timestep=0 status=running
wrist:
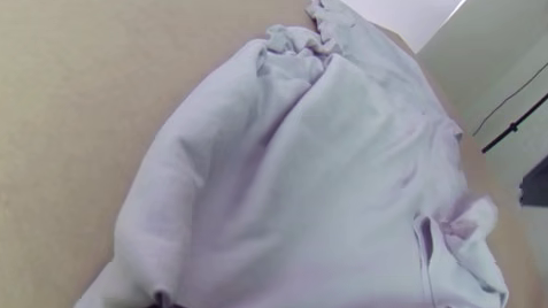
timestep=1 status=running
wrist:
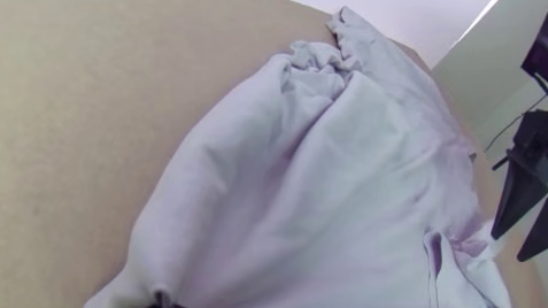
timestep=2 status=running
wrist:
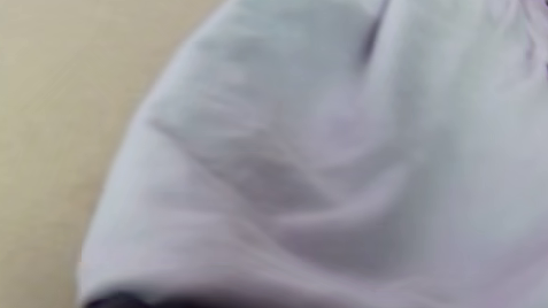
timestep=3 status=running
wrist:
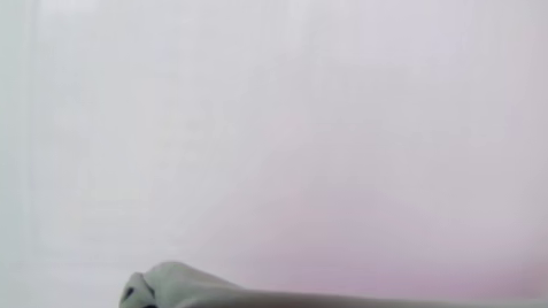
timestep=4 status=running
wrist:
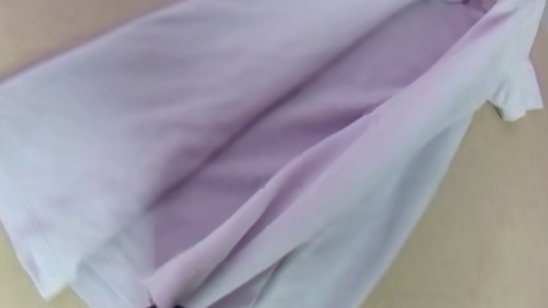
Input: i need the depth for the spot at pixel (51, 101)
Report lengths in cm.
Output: Around 20.4cm.
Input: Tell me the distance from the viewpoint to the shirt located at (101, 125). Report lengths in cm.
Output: Around 21.4cm.
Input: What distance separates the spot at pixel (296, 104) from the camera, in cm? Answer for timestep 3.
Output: Around 31.2cm.
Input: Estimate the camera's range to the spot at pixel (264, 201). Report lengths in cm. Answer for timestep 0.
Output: Around 25.9cm.
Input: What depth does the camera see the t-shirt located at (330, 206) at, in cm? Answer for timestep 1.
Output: Around 30.0cm.
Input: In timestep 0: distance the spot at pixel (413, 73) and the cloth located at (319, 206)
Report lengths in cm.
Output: Around 43.7cm.
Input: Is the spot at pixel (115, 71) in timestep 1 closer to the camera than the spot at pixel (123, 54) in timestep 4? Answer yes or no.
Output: No.
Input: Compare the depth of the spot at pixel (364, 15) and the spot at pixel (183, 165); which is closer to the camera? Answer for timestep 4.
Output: The spot at pixel (183, 165).
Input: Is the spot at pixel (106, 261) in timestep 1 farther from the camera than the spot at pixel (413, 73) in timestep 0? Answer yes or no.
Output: No.
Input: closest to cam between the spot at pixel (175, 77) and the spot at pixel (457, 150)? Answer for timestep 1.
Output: The spot at pixel (175, 77).
